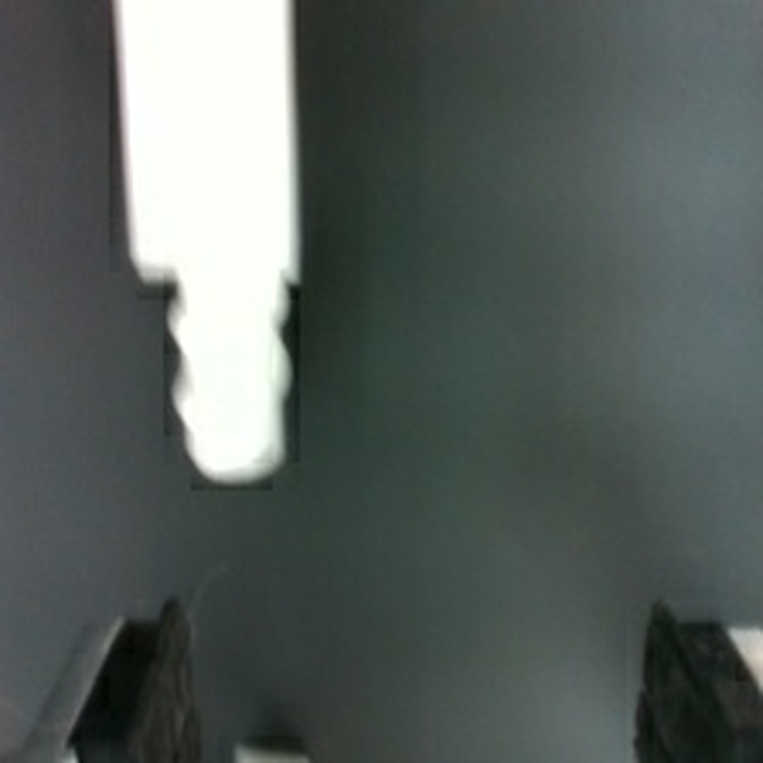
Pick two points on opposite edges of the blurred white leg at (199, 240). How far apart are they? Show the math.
Physical span ≈ 4.1 cm
Opposite edges: (130, 243), (296, 237)
Span in the image = √((296 - 130)² + (243 - 237)²) = 166 px
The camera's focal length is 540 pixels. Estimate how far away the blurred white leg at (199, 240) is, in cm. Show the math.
Depth = focal length · physical span / span in the image = 540 · 4.1 / 166 = 13.3 cm
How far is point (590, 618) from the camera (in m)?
0.167
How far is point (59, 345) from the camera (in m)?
0.139
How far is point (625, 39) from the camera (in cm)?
14.3
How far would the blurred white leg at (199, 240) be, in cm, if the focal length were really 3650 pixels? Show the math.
Depth = focal length · physical span / span in the image = 3650 · 4.1 / 166 = 90.2 cm
